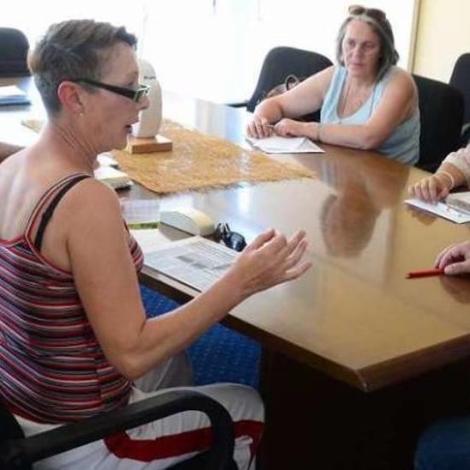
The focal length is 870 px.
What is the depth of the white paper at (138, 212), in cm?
196.3
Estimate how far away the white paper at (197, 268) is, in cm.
169.6
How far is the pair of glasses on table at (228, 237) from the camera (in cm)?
183.9
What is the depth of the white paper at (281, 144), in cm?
276.4
